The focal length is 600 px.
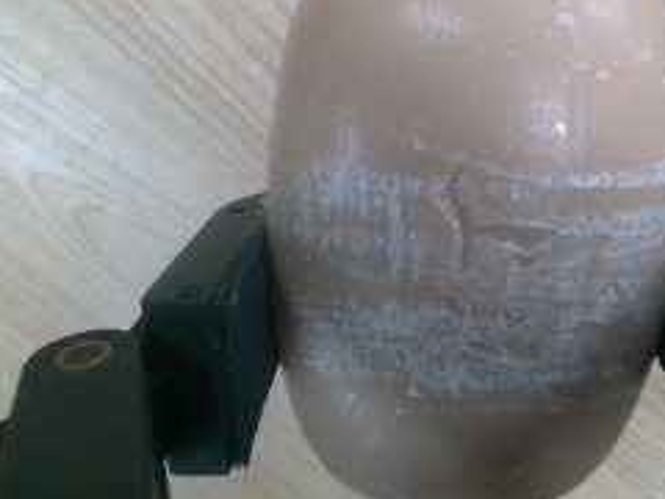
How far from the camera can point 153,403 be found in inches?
2.79

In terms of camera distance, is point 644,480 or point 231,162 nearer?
point 231,162

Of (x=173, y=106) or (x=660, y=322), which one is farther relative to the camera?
(x=173, y=106)

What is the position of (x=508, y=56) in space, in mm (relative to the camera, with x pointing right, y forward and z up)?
(20, 64, 22)

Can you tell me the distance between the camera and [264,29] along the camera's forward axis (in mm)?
162

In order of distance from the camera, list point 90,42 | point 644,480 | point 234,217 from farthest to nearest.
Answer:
point 644,480 → point 90,42 → point 234,217

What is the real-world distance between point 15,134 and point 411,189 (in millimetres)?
150

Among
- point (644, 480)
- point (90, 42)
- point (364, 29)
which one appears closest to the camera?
point (364, 29)

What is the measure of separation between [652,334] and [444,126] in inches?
1.71

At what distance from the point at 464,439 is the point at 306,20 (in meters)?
0.06

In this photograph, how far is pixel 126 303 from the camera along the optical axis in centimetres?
19.7

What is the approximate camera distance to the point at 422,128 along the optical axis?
0.07 metres

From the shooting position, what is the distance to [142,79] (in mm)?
171

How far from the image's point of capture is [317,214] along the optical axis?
78mm

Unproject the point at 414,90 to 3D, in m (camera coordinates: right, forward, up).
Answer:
(0.009, 0.067, 0.018)

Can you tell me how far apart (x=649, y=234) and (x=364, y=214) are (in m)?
0.04

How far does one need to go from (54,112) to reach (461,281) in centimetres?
14.6

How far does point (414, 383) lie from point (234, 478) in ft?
0.51

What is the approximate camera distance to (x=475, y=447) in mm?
80

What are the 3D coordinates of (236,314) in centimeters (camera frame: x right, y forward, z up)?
(-1.1, 7.6, -0.8)

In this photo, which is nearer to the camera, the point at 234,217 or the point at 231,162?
the point at 234,217

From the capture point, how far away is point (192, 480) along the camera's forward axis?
21.9 centimetres

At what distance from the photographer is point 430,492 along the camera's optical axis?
8.4cm
